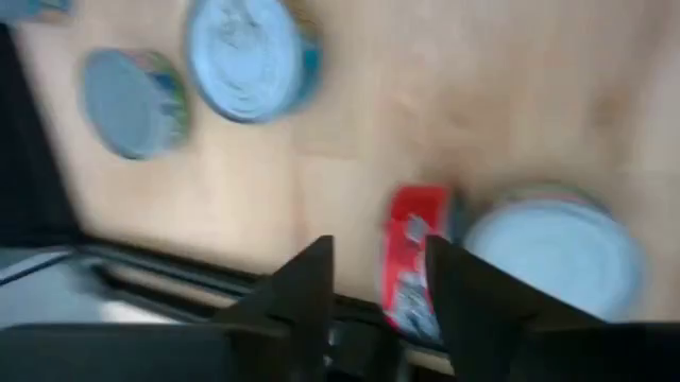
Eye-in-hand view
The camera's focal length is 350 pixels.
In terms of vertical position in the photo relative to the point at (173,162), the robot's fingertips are further down.
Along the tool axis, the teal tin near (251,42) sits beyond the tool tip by 5.1 inches.
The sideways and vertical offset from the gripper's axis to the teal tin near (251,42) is 2.6 inches left and 2.8 inches up.
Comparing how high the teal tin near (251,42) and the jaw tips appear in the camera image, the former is higher.
